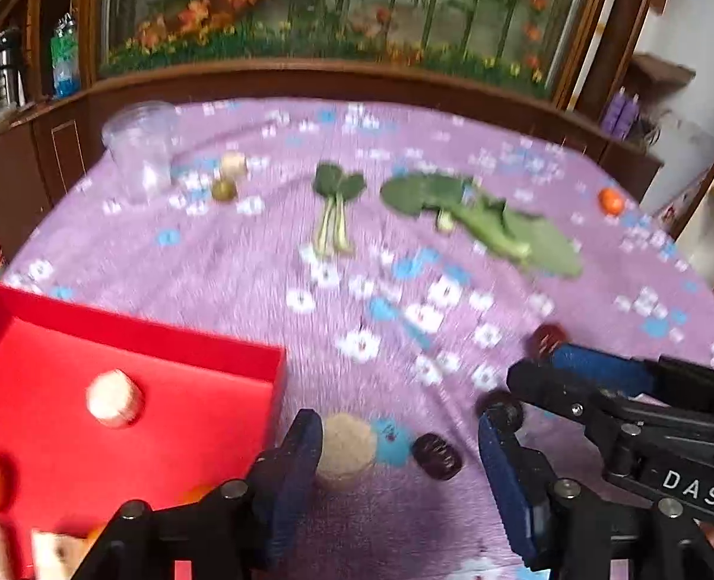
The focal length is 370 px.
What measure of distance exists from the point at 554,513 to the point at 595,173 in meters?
0.700

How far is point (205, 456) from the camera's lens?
156 mm

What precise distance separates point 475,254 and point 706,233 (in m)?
1.381

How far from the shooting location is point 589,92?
1.207 meters

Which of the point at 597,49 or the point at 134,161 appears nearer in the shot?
the point at 134,161

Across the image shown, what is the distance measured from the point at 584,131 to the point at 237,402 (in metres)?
1.565

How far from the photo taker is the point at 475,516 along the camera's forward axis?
14.9cm

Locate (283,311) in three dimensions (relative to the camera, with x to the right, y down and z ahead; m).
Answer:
(-0.048, 0.014, 0.234)

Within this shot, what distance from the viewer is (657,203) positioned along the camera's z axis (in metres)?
1.245

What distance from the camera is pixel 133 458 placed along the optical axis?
14.6 cm

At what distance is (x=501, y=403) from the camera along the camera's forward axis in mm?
180

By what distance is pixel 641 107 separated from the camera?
114.4 cm

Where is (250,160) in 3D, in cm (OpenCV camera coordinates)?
(-12.3, -14.7, 38.5)

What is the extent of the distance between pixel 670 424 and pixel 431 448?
0.368ft

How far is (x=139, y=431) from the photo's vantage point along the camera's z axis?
0.517 ft

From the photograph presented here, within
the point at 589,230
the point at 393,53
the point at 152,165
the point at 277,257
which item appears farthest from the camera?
the point at 393,53

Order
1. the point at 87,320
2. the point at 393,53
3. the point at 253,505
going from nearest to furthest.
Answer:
the point at 253,505 → the point at 87,320 → the point at 393,53

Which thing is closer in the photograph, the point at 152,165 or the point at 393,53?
the point at 152,165

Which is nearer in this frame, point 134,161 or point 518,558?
point 518,558

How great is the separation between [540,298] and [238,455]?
252mm

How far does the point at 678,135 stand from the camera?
1065mm

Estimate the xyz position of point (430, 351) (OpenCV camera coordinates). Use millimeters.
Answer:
(46, 38, 224)

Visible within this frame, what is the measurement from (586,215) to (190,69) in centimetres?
118.5
